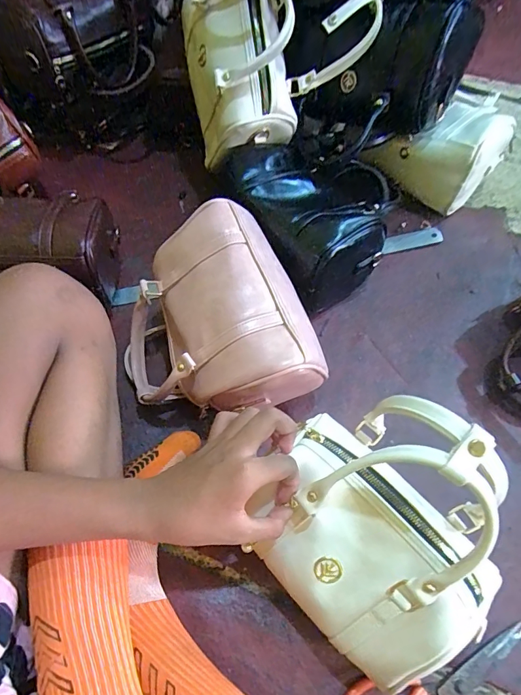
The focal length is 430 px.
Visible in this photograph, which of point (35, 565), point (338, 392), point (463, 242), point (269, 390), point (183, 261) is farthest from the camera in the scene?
point (463, 242)

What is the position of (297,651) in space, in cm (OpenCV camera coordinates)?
(3.6, 30.9, 40.3)

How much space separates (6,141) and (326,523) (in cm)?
64.7

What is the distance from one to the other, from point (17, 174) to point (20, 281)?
1.161 feet

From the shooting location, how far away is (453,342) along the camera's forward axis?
636mm

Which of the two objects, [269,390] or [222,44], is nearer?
[269,390]

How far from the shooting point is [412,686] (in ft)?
1.284

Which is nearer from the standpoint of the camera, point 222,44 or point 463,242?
point 222,44

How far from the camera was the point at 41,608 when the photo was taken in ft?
1.039

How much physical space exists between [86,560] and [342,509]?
225mm

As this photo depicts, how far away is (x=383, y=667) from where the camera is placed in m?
0.326

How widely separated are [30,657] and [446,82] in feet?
2.648

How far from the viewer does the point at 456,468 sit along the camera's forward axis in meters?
0.285

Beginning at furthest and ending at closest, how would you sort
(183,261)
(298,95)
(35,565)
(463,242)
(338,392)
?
(463,242) > (298,95) > (338,392) > (183,261) > (35,565)

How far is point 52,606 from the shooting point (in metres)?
0.317

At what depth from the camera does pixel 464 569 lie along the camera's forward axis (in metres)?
0.300

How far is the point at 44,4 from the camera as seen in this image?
725 millimetres

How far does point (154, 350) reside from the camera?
0.600 meters

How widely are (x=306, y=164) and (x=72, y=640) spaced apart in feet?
2.110

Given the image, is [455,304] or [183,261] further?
[455,304]

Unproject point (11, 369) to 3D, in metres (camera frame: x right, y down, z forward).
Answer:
(-0.225, 0.022, 0.369)

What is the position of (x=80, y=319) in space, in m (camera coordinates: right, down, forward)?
(-0.177, -0.023, 0.411)

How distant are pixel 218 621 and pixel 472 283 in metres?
0.582
